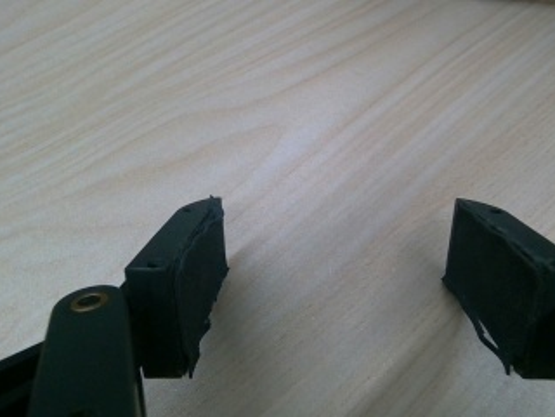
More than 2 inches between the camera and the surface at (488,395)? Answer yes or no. yes
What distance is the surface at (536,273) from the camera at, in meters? 0.062 meters or so.
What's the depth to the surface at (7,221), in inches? Maybe 4.8 inches.
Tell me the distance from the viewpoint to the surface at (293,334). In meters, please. 0.100 meters, roughly.
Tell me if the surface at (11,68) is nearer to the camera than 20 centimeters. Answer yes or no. yes
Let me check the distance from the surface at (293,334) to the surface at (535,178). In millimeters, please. 94 millimeters or so.
